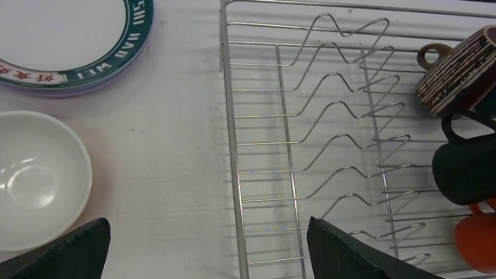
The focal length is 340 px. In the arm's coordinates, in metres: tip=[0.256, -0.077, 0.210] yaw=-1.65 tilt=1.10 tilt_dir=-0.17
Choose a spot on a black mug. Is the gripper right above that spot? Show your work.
Black mug: at (464, 163)
Where the gripper would land: (176, 258)
Error right in the picture ≈ 0.270 m
Error up in the picture ≈ 0.090 m
Picture right, in the arm's axes = (cos(yaw), sin(yaw)) = (cos(-1.65), sin(-1.65)) = (-0.079, -0.997)
Picture up, in the arm's axes = (-sin(yaw), cos(yaw)) = (0.997, -0.079)
Move = error right × picture right + error up × picture up = 0.270 × (-0.079, -0.997) + 0.090 × (0.997, -0.079) = (0.068, -0.276) m
Target = tip + move = (0.256, -0.077) + (0.068, -0.276) = (0.324, -0.353) m
Length of the move = √(0.068² + (-0.276)²) = 0.284 m
Lined up (within 0.02 m)? 0.284 ≥ 0.02, so no
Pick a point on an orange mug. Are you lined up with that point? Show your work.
Orange mug: at (475, 230)
Where the gripper would land: (176, 258)
Error right in the picture ≈ 0.313 m
Error up in the picture ≈ 0.030 m
Picture right, in the arm's axes = (cos(yaw), sin(yaw)) = (cos(-1.65), sin(-1.65)) = (-0.079, -0.997)
Picture up, in the arm's axes = (-sin(yaw), cos(yaw)) = (0.997, -0.079)
Move = error right × picture right + error up × picture up = 0.313 × (-0.079, -0.997) + 0.030 × (0.997, -0.079) = (0.005, -0.314) m
Target = tip + move = (0.256, -0.077) + (0.005, -0.314) = (0.261, -0.391) m
Length of the move = √(0.005² + (-0.314)²) = 0.314 m
Lined up (within 0.02 m)? 0.314 ≥ 0.02, so no
